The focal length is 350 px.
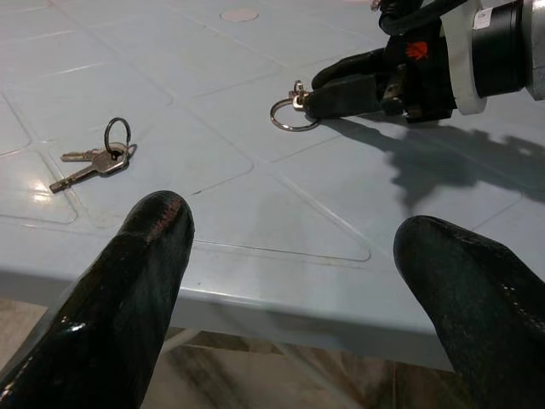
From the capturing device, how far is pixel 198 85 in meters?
0.313

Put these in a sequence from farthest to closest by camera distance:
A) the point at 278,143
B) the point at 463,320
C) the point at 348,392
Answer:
the point at 348,392 > the point at 278,143 > the point at 463,320

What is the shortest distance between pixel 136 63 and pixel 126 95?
63 mm

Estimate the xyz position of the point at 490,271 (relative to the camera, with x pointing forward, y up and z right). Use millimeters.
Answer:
(68, -14, 43)

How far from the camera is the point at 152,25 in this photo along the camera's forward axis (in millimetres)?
418

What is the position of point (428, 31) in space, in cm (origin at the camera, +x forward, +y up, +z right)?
(18.8, 9.1, 8.4)

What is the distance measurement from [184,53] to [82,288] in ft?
1.150

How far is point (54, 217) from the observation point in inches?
8.05

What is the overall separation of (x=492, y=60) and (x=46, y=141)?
0.963 ft

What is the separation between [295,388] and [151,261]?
86.9cm

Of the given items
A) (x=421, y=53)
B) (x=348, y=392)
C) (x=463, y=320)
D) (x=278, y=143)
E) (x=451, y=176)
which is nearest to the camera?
(x=463, y=320)

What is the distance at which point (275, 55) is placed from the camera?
0.353m

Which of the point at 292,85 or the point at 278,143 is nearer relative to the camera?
the point at 278,143

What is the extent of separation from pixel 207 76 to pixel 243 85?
0.039 m

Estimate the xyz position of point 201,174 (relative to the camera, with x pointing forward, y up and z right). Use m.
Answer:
(0.229, 0.017, -0.048)

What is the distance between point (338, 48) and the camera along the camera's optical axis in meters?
0.363

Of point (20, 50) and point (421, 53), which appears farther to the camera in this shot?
point (20, 50)

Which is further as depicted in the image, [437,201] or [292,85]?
[292,85]

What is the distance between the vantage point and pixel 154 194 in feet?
0.314

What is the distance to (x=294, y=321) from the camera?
167 mm

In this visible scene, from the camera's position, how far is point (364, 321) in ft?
0.524

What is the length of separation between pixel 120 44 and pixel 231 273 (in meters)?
0.325

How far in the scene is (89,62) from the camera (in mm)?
349
